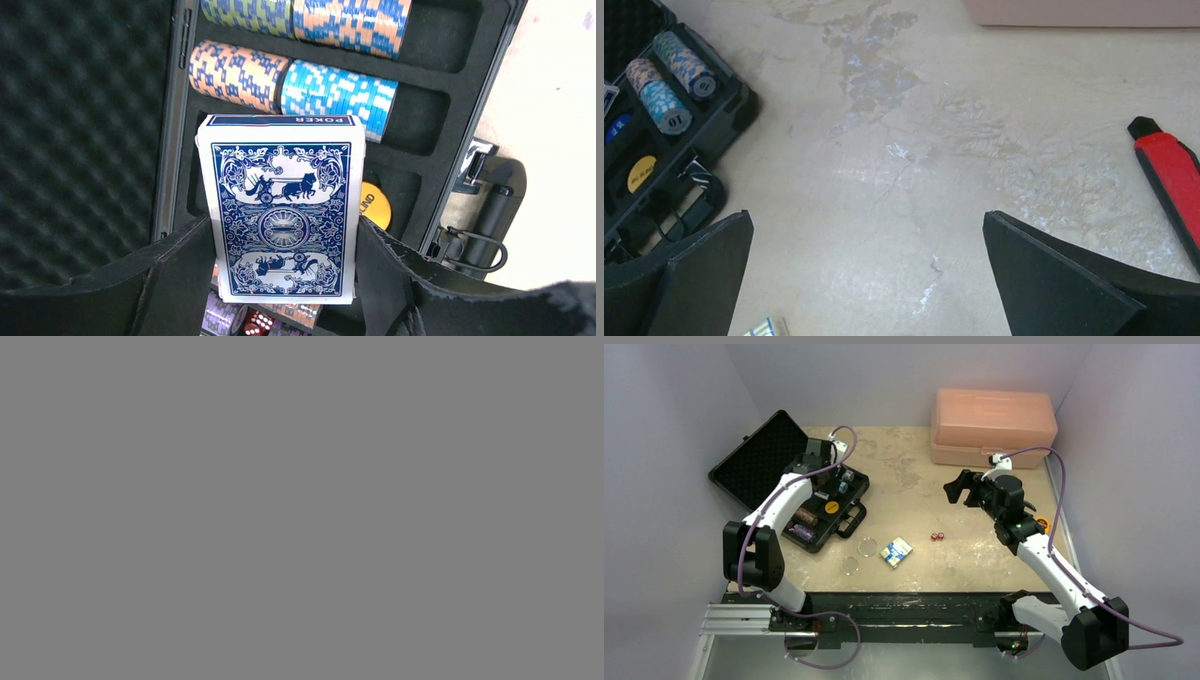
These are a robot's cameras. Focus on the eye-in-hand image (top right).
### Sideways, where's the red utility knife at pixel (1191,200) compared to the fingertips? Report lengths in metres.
Right: 0.218m.

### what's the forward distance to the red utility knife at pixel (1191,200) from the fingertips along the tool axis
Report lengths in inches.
3.0in.

